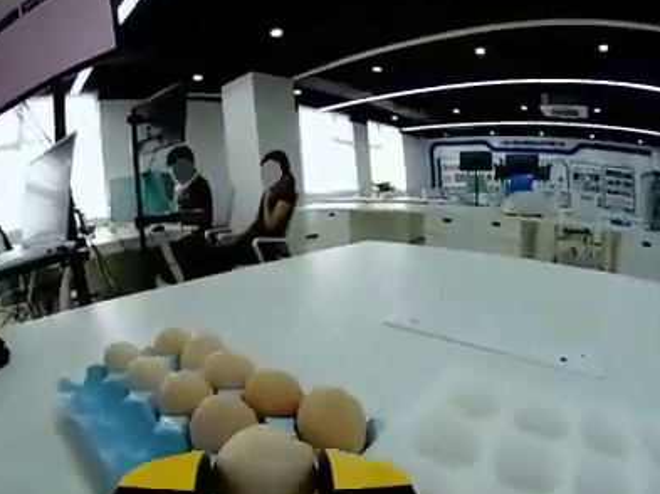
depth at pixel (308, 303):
56 centimetres
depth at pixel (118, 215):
358 centimetres
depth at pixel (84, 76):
307 centimetres
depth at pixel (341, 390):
20 centimetres
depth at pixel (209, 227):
263 centimetres
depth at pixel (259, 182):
445 centimetres
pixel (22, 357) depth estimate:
32 centimetres
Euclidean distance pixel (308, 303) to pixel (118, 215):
389 centimetres
